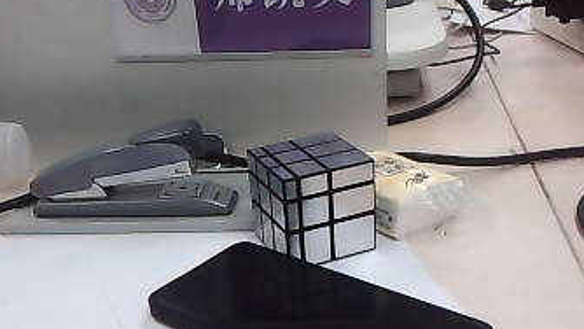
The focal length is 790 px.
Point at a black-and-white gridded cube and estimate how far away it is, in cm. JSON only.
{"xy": [310, 181], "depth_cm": 43.6}
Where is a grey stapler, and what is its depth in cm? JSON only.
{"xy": [146, 177], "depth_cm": 52.2}
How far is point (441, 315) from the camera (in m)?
0.389
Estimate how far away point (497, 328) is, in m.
0.396
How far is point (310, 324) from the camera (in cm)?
39.1
